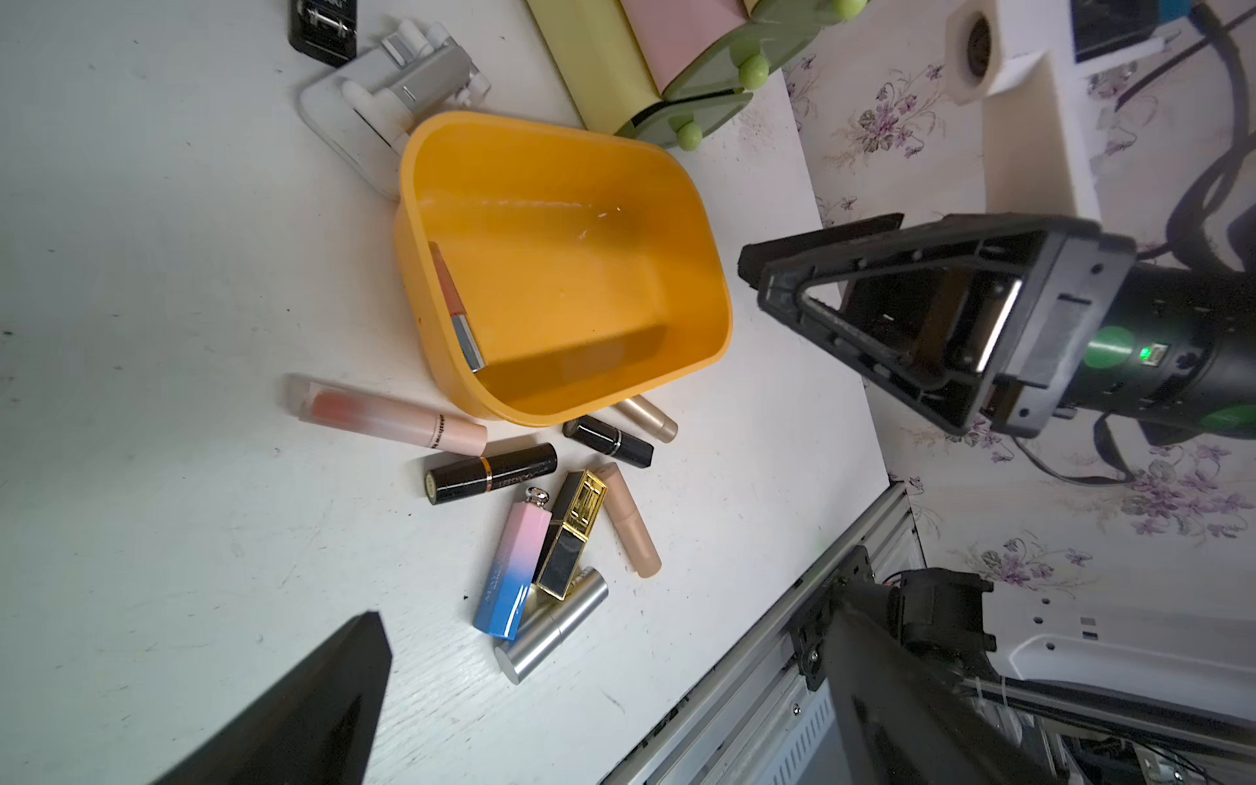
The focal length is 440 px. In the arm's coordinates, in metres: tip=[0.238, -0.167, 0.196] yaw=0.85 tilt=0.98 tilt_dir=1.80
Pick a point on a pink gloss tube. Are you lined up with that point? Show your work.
Pink gloss tube: at (387, 415)
Going straight down, the gripper lands at: (390, 568)
Error right in the image ≈ -0.014 m
Error up in the image ≈ 0.072 m
Image right, in the arm's axes = (cos(yaw), sin(yaw)) = (cos(0.85), sin(0.85)) = (0.660, 0.751)
Image up, in the arm's axes = (-sin(yaw), cos(yaw)) = (-0.751, 0.660)
Move = error right * image right + error up * image up = -0.014 * (0.660, 0.751) + 0.072 * (-0.751, 0.660) = (-0.063, 0.037) m
Goal = tip + move = (0.238, -0.167) + (-0.063, 0.037) = (0.175, -0.130) m
Length of the move = sqrt((-0.063)^2 + 0.037^2) = 0.073 m
Lined up (within 0.02 m)? 0.073 >= 0.02, so no
